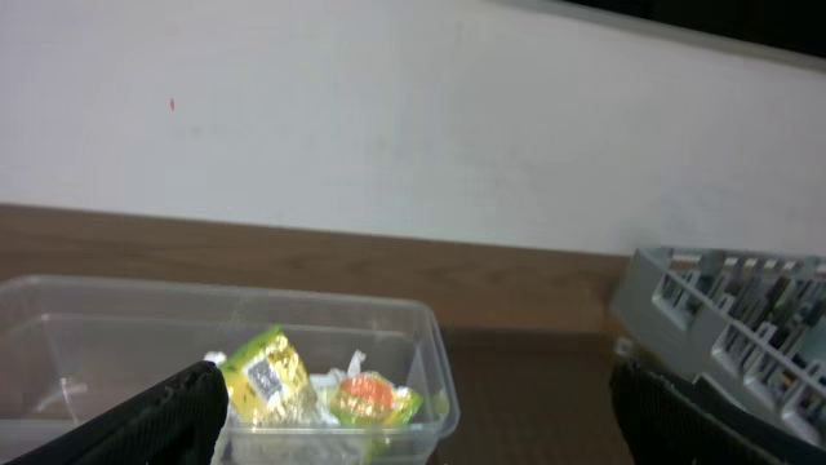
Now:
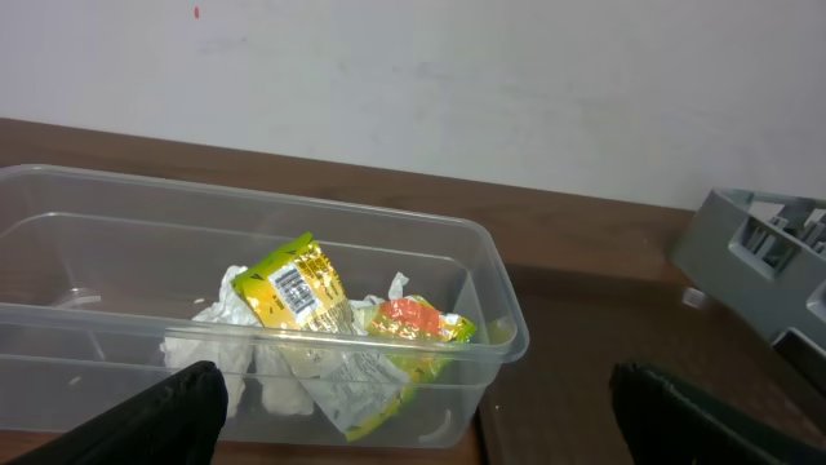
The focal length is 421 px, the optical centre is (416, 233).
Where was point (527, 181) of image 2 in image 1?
[481, 238]
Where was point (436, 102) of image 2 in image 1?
[395, 173]
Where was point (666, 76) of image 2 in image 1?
[596, 144]
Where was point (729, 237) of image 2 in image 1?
[652, 290]
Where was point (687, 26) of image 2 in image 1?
[609, 103]
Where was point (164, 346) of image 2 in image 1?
hidden
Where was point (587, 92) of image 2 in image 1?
[529, 160]
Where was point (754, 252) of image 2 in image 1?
[674, 303]
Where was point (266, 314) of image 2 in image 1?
[241, 403]
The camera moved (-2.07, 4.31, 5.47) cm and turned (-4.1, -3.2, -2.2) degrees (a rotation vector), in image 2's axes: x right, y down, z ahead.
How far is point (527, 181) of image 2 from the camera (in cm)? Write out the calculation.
Same point in image 1: (481, 238)
Lens distortion: small
Without the rotation = (481, 238) rotated by (4.1, 3.2, 2.2) degrees = (506, 211)
Shift in y = 211 - 181 = 30 px
Pixels from centre = 211 - 233 = -22 px
Depth = (focal length × move down - pixels from centre × move ahead) / shift = (421 × 4.31 - (-22) × 5.47) / 30 = (1814.51 - (-120.34)) / 30 = 1934.85 / 30 = 64.5 cm
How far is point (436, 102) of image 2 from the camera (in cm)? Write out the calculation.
Same point in image 1: (395, 173)
Lens distortion: small
Without the rotation = (395, 173) rotated by (4.1, 3.2, 2.2) degrees = (421, 142)
Shift in y = 142 - 102 = 40 px
Pixels from centre = 142 - 233 = -91 px
Depth = (focal length × move down - pixels from centre × move ahead) / shift = (421 × 4.31 - (-91) × 5.47) / 40 = (1814.51 - (-497.77)) / 40 = 2312.28 / 40 = 57.8 cm
